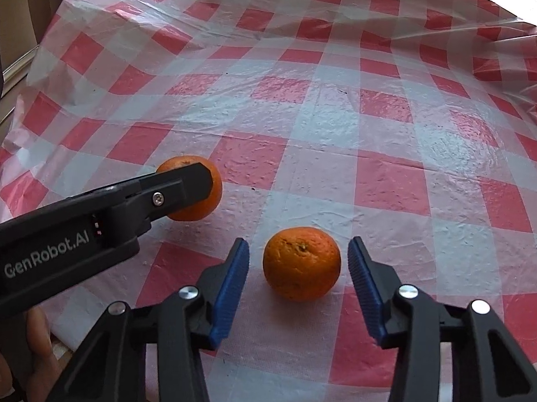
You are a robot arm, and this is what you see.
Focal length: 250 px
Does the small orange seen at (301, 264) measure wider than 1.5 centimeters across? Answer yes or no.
yes
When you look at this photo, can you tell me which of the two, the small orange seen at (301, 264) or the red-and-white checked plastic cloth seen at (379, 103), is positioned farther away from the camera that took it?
The red-and-white checked plastic cloth lies farther out.
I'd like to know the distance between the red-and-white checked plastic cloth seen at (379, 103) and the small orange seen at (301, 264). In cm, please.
Roughly 20.7 centimeters.
